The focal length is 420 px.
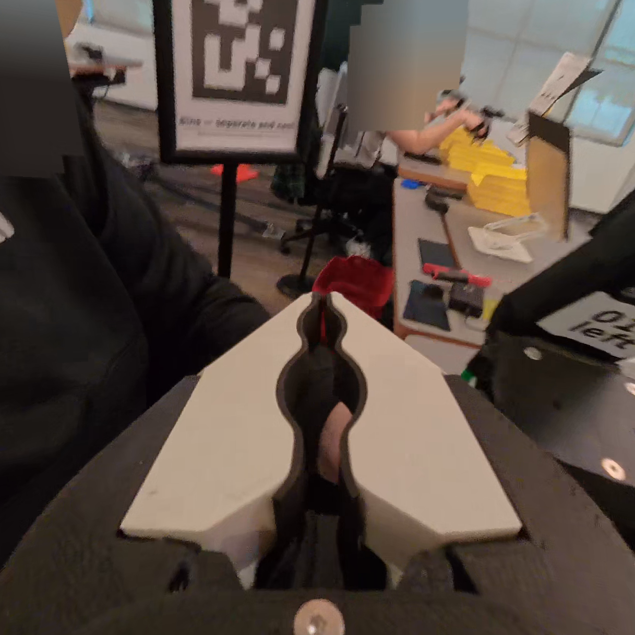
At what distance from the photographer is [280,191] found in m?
2.252

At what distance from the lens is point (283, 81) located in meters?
0.651

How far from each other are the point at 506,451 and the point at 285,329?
0.059 m

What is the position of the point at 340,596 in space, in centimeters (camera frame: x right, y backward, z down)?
(0.3, -5.1, 3.5)

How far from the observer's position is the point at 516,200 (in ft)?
5.303

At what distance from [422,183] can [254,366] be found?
1900 mm

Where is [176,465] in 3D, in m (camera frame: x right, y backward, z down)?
(-0.025, -0.073, 0.026)

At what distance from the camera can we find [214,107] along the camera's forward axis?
618 mm

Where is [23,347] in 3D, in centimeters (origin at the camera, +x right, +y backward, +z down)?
(-15.3, -22.3, 1.7)

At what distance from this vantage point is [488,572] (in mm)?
57

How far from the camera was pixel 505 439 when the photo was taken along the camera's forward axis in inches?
3.07

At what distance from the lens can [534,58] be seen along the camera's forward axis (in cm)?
440.0

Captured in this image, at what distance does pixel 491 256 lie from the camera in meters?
1.226

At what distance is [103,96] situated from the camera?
5.012m

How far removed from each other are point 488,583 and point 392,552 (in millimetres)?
18
